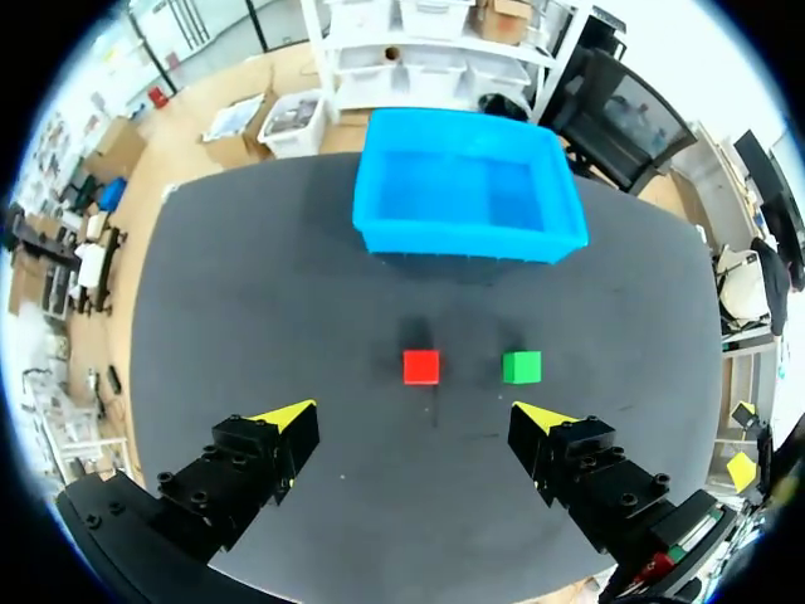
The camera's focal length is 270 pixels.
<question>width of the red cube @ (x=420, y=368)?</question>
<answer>Approx. 3.2 cm</answer>
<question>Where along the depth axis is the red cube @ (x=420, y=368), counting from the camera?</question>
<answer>Approx. 23.1 cm</answer>
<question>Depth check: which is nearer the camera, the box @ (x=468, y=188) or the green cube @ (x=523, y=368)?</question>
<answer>The green cube</answer>
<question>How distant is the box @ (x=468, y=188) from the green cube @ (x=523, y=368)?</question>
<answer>Approx. 21.9 cm</answer>
